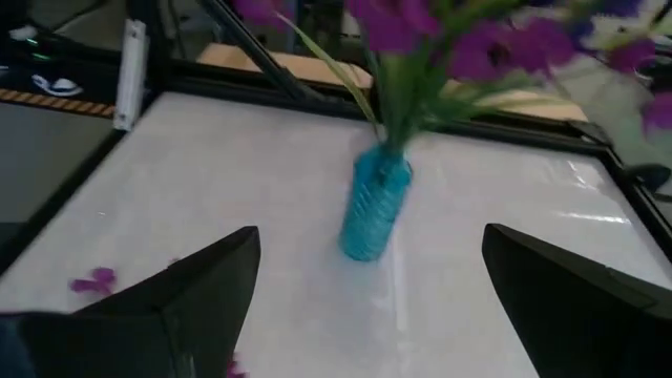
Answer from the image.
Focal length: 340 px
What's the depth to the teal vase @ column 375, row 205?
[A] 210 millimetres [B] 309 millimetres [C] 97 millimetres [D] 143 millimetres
B

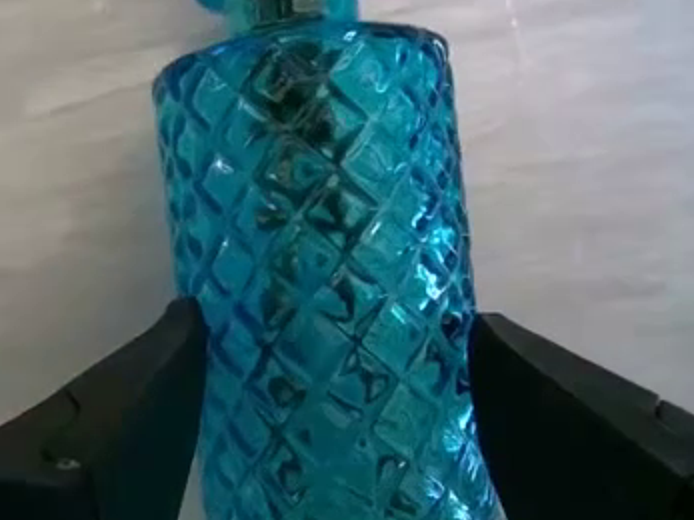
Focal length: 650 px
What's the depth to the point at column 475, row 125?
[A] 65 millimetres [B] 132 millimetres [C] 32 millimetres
B

